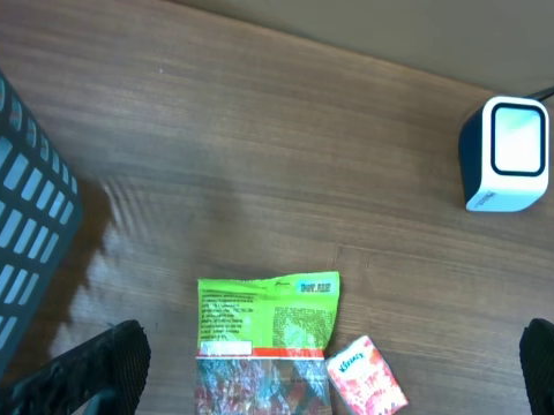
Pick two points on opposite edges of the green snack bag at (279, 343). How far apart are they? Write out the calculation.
Physical span ≈ 12.1 cm
Edge pixels: (197, 343), (326, 343)
Span in pixels = 326 - 197 = 129 px
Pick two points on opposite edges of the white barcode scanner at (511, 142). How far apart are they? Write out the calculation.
Physical span ≈ 10.2 cm
Edge pixels: (462, 129), (548, 153)
Span in pixels = √((548 - 462)² + (153 - 129)²) = 89 px
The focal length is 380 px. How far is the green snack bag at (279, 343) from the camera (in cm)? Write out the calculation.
Distance = focal length · physical span / span in pixels = 380 · 12.1 / 129 = 35.6 cm
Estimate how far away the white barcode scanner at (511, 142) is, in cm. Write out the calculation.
Distance = focal length · physical span / span in pixels = 380 · 10.2 / 89 = 43.6 cm
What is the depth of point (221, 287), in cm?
37.1
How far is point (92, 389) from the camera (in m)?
0.076
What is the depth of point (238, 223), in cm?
41.7
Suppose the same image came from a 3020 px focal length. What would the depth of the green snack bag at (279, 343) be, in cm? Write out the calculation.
Distance = focal length · physical span / span in pixels = 3020 · 12.1 / 129 = 283.3 cm
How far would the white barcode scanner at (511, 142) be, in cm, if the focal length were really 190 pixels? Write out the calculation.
Distance = focal length · physical span / span in pixels = 190 · 10.2 / 89 = 21.8 cm
